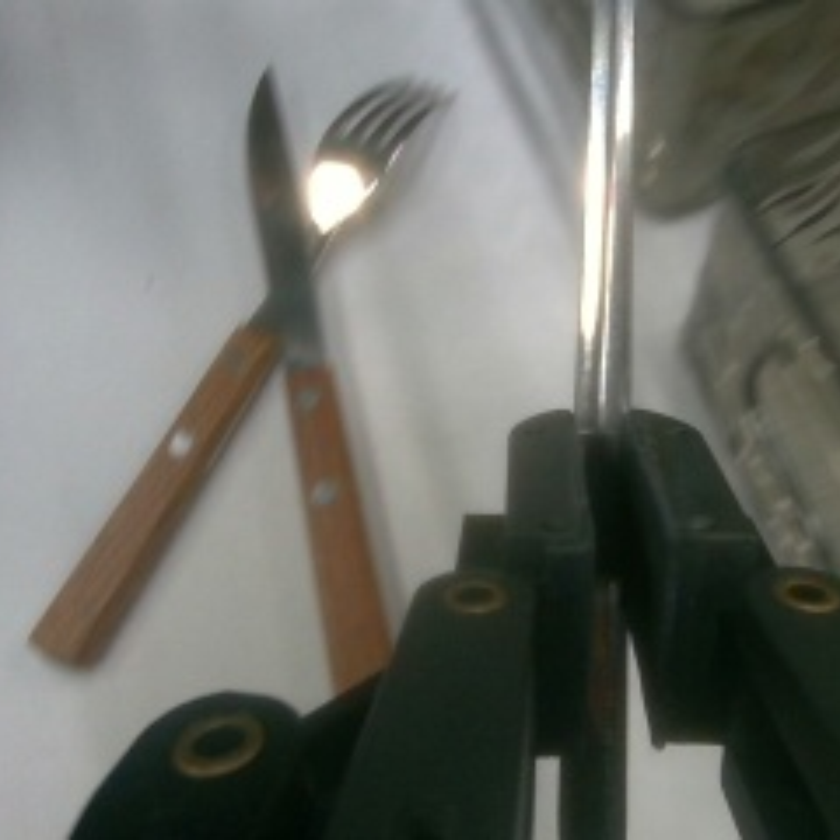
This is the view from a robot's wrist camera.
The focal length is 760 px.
From the image, the width of the wooden handle at x=75, y=628 is estimated at 1.5 centimeters.
Along the camera's viewing axis, the wooden handle at x=75, y=628 is 18.7 centimeters out.
